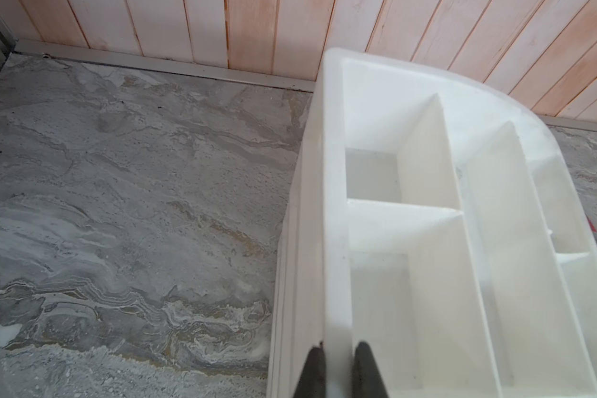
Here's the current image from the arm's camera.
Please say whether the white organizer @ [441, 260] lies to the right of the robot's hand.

Yes.

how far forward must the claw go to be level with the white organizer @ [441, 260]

About 6.4 centimetres along the axis.

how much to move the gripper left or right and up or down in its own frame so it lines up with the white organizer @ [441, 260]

Move the gripper 5.1 centimetres right and 2.0 centimetres down.

